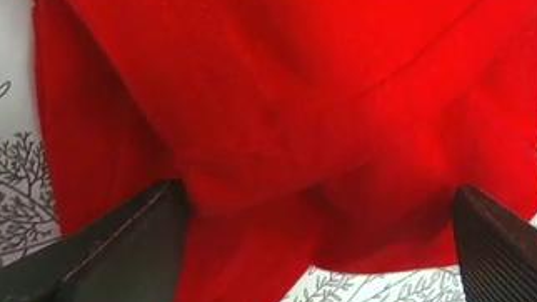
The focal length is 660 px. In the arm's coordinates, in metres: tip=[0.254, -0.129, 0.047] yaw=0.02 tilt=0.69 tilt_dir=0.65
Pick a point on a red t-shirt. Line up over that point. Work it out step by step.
Red t-shirt: at (331, 69)
Spot straight below the gripper: (314, 196)
Gap right in the image: about -0.001 m
Gap up in the image: about 0.035 m
Image right, in the arm's axes = (cos(yaw), sin(yaw)) = (cos(0.02), sin(0.02)) = (1.000, 0.020)
Image up, in the arm's axes = (-sin(yaw), cos(yaw)) = (-0.020, 1.000)
Move = gap right * image right + gap up * image up = -0.001 * (1.000, 0.020) + 0.035 * (-0.020, 1.000) = (-0.002, 0.035) m
Target = tip + move = (0.254, -0.129) + (-0.002, 0.035) = (0.252, -0.094) m
Distance to move = sqrt((-0.002)^2 + 0.035^2) = 0.035 m
Lined up before the move (within 0.02 m)? 0.035 >= 0.02, so no
